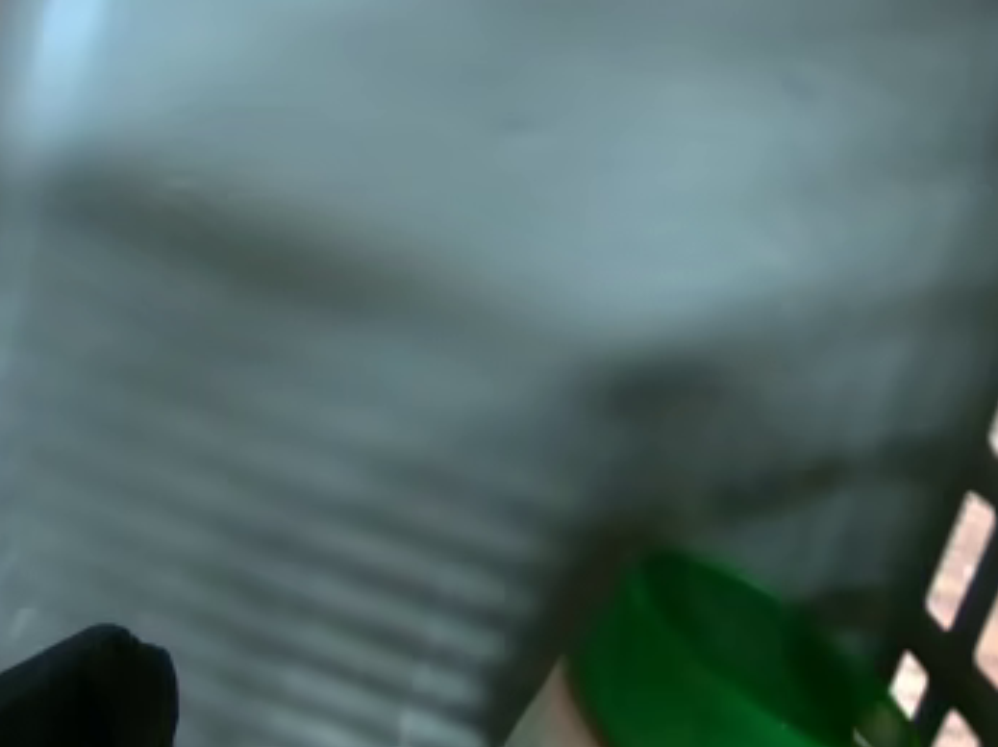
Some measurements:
how far the lid near 742,716 from gripper fingers
[inches] Round it. Write numbers in words. three inches
